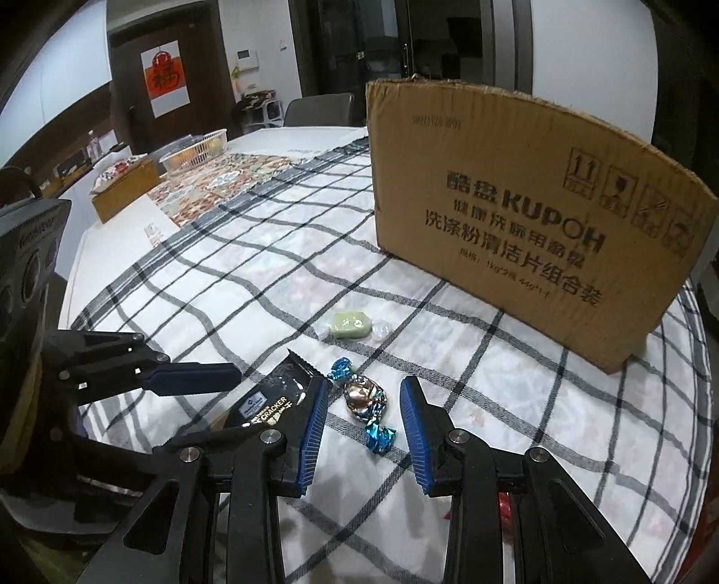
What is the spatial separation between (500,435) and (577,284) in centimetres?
10.2

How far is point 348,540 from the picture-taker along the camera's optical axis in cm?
10.5

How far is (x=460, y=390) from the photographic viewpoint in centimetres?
15.8

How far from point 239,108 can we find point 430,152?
2.425m

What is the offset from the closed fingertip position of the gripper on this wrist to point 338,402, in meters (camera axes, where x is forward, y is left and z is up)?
(0.032, 0.017, -0.020)

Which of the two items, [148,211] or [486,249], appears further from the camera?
[148,211]

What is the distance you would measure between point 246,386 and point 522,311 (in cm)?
20.3

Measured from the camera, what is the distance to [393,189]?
19.2 centimetres

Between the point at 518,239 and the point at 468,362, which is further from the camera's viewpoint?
the point at 468,362

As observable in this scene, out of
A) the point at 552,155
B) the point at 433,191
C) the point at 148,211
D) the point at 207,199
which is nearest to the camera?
the point at 552,155

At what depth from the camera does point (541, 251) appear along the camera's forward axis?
5.47 inches

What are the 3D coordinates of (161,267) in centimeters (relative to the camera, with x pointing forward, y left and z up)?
(29.2, 26.7, 5.6)

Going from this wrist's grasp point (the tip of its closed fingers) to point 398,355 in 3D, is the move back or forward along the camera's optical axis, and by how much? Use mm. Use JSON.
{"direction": "forward", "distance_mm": 51}

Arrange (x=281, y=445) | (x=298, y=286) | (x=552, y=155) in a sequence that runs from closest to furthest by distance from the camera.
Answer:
(x=281, y=445), (x=552, y=155), (x=298, y=286)

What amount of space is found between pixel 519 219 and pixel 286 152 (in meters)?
0.603

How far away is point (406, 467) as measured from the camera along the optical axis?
0.131 metres

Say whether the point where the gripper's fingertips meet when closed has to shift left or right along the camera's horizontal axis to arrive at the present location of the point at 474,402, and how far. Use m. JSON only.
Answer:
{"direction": "right", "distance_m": 0.066}

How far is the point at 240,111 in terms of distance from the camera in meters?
1.687

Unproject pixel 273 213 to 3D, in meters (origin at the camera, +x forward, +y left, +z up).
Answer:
(0.337, 0.119, 0.127)

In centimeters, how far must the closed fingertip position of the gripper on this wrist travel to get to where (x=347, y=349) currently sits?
5.9

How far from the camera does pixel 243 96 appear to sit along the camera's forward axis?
1615 millimetres

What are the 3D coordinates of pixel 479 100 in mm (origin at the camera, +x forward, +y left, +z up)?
(105, -61, 110)

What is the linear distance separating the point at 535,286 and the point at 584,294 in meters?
0.035

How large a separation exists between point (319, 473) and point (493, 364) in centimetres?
12.8

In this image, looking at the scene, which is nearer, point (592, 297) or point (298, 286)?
point (592, 297)

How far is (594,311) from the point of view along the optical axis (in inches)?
5.11

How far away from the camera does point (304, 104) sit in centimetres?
80.7
